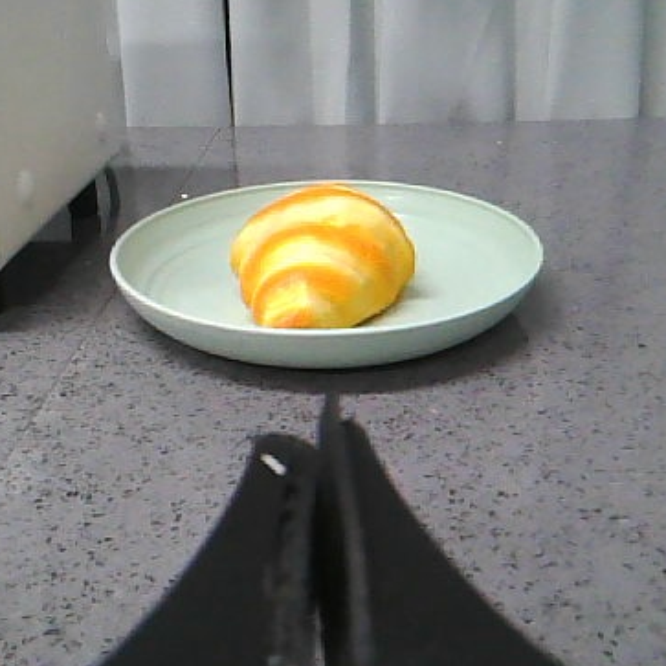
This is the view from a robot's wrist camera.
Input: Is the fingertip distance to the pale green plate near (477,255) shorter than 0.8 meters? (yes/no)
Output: Yes
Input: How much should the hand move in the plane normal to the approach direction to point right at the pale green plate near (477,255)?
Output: Right: 0.085 meters and down: 0.087 meters
